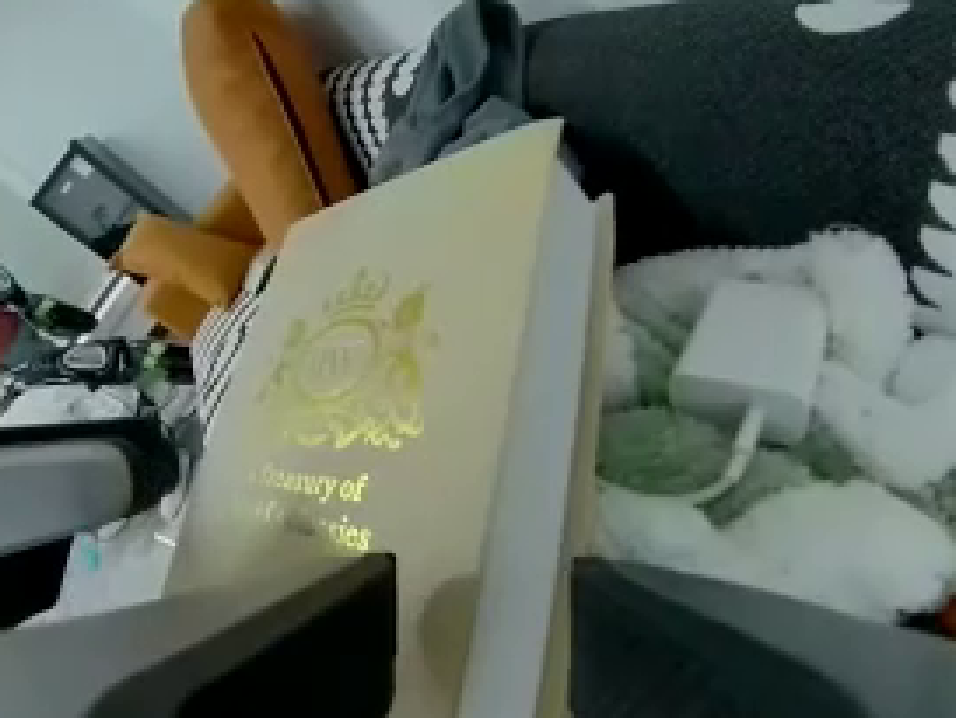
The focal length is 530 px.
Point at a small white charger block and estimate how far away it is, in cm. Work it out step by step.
Location: (754, 348)
Opposite edges: (695, 333), (818, 374)
Apparent span = √((818 − 695)² + (374 − 333)²) = 130 px
Actual span ≈ 4.6 cm
Depth = focal length × actual span ÷ apparent span = 530 × 4.6 ÷ 130 = 18.8 cm
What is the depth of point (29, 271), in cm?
245.8
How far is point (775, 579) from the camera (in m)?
0.137
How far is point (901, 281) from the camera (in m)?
0.162
